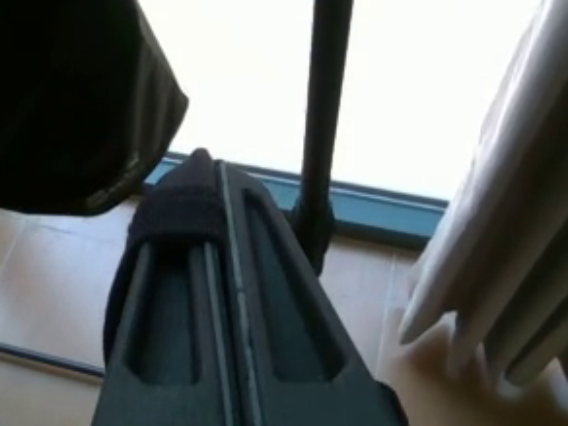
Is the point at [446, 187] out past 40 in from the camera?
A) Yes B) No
A) Yes
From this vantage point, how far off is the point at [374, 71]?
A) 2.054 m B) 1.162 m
B) 1.162 m
